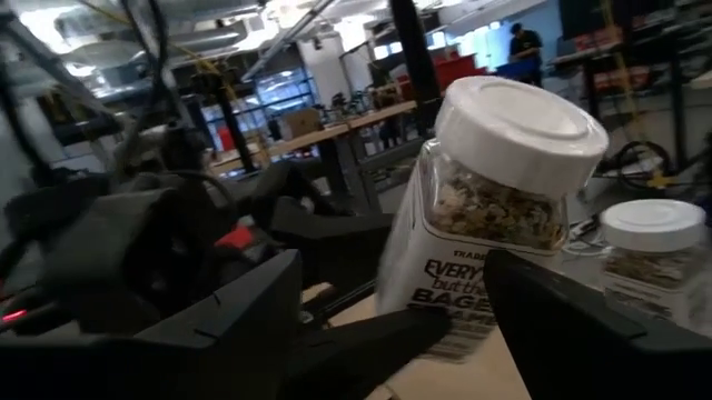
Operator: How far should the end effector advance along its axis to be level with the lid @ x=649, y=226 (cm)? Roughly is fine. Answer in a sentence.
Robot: The along-axis distance from the fingertips to the lid @ x=649, y=226 works out to 8 cm.
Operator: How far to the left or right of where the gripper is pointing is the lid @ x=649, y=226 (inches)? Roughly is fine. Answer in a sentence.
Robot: The lateral shift required before the jaws line up with the lid @ x=649, y=226 is 6 in to the right.
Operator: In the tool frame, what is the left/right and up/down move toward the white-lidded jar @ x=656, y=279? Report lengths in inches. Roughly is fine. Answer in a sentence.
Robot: The sideways and vertical offset from the gripper's axis to the white-lidded jar @ x=656, y=279 is 6 in to the right and 2 in down.
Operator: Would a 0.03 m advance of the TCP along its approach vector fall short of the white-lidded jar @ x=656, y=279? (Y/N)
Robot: Y.
